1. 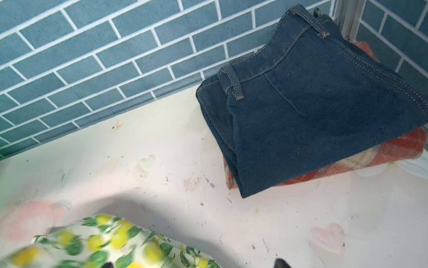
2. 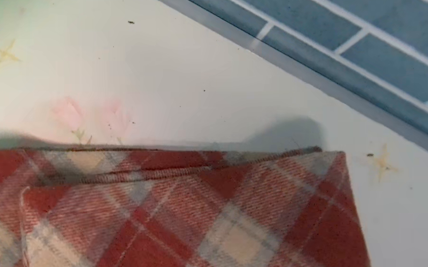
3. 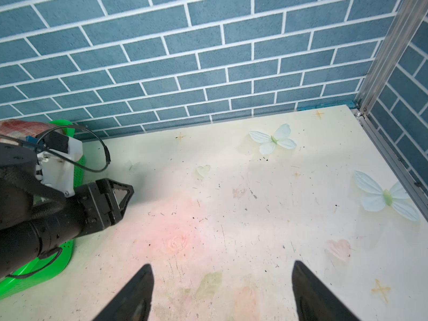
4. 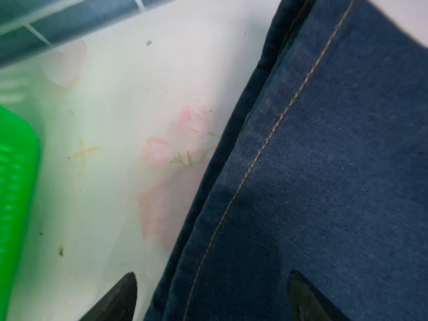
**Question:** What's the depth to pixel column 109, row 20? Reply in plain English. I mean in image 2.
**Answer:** Approximately 26.5 cm.

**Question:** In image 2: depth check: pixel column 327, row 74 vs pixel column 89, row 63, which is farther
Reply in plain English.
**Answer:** Pixel column 327, row 74 is farther.

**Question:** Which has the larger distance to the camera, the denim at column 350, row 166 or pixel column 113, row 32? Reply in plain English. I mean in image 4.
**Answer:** Pixel column 113, row 32 is the farther one.

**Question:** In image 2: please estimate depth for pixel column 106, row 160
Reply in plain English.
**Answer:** The depth is 22.9 cm.

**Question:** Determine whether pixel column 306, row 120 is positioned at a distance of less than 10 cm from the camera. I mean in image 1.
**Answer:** nope

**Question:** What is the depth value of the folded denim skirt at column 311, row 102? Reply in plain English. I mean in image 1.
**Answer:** Approximately 30.0 cm.

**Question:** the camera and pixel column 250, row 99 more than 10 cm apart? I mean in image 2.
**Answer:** yep

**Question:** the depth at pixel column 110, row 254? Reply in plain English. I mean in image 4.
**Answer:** Roughly 13.2 cm from the viewpoint.

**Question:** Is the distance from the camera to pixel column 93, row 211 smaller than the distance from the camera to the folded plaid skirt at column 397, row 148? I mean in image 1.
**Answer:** nope

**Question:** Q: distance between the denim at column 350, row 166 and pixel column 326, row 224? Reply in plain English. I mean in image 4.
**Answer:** About 3.2 cm.

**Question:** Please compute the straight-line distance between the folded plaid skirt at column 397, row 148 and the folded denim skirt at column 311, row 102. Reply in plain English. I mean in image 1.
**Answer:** Looks like 11.0 cm.

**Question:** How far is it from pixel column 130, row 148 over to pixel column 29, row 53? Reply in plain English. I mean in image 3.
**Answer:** Around 27.3 cm.

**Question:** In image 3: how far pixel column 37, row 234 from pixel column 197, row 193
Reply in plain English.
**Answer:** 25.6 cm

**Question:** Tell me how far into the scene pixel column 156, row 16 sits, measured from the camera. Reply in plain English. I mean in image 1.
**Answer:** Looks like 39.9 cm.

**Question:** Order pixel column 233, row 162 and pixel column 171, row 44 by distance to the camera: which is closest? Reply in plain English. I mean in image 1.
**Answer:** Pixel column 233, row 162 is closer to the camera.

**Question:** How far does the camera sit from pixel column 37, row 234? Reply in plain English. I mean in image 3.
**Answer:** That's 18.4 cm.

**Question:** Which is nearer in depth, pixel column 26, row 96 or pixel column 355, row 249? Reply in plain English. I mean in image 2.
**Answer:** Pixel column 26, row 96 is the nearer one.

